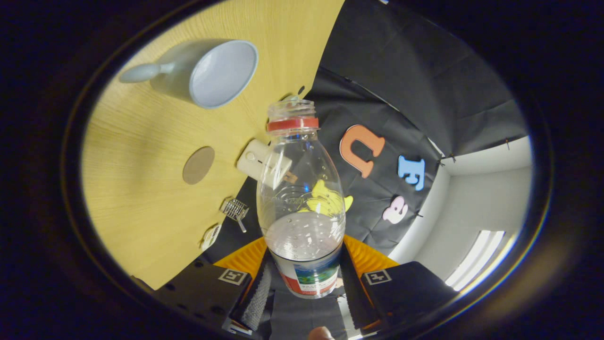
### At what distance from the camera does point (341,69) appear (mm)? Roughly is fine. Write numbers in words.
Seven hundred seventy-three millimetres.

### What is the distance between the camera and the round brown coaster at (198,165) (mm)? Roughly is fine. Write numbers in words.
Three hundred thirty-two millimetres.

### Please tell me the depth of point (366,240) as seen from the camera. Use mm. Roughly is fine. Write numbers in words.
One thousand forty-seven millimetres.

